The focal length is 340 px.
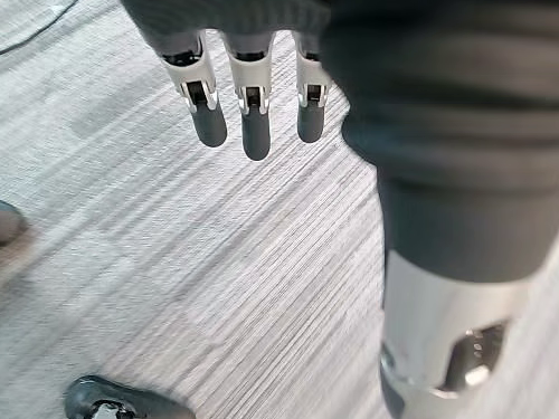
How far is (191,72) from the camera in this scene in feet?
0.421

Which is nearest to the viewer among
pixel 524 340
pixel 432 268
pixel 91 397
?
pixel 432 268

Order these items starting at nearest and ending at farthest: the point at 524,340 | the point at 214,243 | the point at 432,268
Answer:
1. the point at 432,268
2. the point at 214,243
3. the point at 524,340

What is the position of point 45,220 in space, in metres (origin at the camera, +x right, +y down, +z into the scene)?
(-0.339, 0.016, 0.479)

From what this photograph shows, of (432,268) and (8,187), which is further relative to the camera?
(8,187)

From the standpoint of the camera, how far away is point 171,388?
1.765ft

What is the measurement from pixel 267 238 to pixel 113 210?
266 millimetres

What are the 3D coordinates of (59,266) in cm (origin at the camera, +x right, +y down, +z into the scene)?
(-32.0, 8.3, 48.3)

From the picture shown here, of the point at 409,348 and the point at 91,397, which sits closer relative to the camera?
the point at 409,348

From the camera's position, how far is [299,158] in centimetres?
67.0

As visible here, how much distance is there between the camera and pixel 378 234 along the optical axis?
0.768 metres

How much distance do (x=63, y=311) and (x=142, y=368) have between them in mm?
147

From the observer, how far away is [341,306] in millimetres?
703

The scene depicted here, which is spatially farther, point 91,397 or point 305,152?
point 305,152

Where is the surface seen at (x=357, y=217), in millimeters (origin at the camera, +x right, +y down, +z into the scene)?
(168, 18, 738)

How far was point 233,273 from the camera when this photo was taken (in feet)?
1.946

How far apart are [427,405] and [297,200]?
1.864 ft

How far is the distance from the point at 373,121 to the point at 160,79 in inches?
22.79

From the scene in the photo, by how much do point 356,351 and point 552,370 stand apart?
805 millimetres

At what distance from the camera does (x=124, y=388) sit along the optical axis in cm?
49.2

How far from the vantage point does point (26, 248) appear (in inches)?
18.44

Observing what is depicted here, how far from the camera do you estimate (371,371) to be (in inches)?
28.98

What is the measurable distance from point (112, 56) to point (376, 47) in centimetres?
59.5
